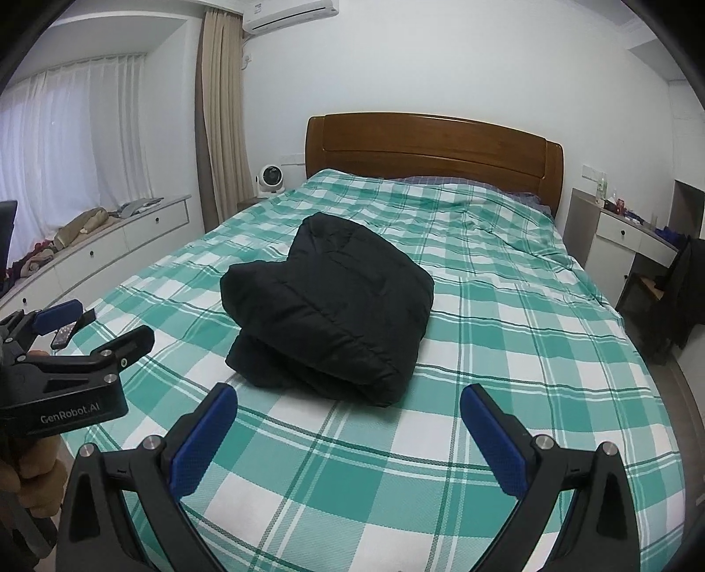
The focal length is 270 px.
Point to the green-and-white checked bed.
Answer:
(507, 352)

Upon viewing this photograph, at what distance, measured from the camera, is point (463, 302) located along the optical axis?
25.62 inches

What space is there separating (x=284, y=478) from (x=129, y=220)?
2.183m

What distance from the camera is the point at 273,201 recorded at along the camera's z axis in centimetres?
156.4

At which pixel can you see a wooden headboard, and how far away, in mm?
(434, 152), 1644 mm

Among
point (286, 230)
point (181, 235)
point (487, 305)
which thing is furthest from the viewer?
point (181, 235)

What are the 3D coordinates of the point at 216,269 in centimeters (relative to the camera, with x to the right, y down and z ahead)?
(-41.0, -10.8, 78.5)

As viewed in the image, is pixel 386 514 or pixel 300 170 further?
pixel 300 170

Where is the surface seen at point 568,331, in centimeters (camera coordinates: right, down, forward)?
(57.3, 7.2, 52.6)

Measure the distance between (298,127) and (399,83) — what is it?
953mm

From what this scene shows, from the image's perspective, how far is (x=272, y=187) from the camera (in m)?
2.216

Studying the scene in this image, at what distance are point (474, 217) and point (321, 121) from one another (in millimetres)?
1420

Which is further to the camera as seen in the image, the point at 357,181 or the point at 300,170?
the point at 300,170

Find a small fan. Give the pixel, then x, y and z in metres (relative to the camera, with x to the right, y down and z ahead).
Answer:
(269, 181), at (-0.692, -1.098, 2.192)

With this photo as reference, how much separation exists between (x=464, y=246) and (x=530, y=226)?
665 mm

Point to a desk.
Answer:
(635, 244)

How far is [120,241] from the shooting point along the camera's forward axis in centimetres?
147.2

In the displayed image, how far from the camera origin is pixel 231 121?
6.309ft

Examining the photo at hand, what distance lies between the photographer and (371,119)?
5.545ft

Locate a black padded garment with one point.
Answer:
(328, 304)

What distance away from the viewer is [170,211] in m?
1.857

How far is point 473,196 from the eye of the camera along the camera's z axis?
139.6 centimetres
